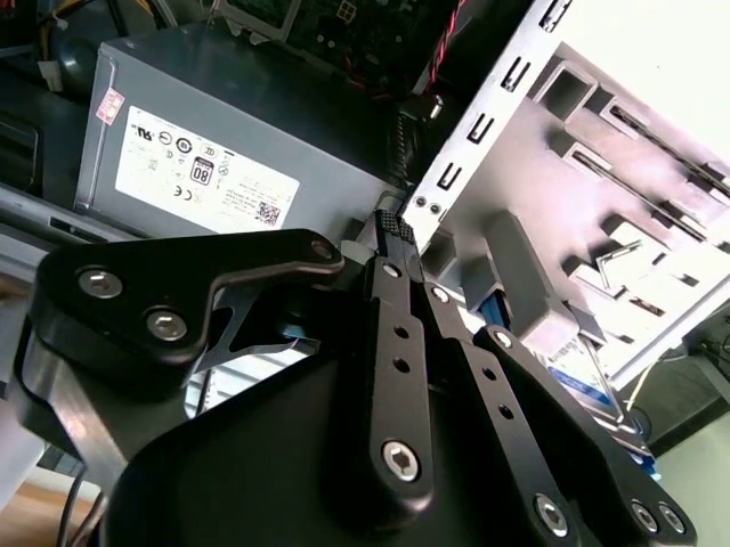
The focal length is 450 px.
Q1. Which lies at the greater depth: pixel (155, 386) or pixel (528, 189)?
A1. pixel (528, 189)

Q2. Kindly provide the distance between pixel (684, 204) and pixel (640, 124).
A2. Straight line: 10.1cm.

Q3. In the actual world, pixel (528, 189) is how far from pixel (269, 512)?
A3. Best guess: 35.1cm.

